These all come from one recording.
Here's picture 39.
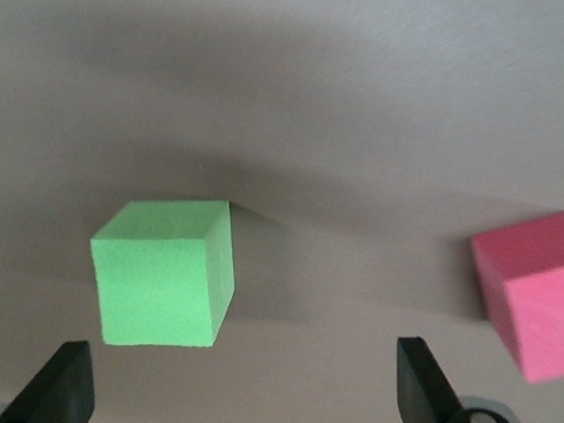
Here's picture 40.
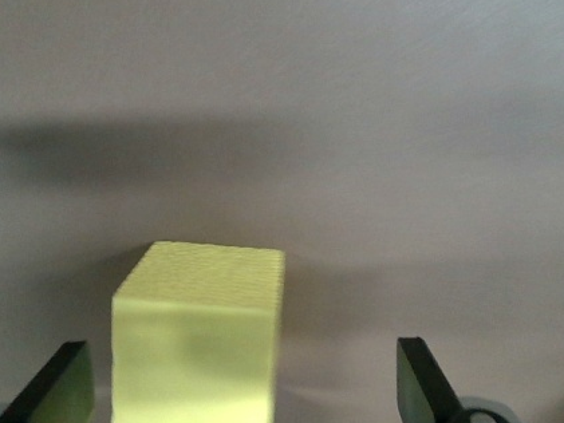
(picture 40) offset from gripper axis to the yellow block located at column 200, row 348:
Left: 1.5 centimetres and down: 0.3 centimetres
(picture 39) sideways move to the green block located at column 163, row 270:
Left: 4.5 centimetres
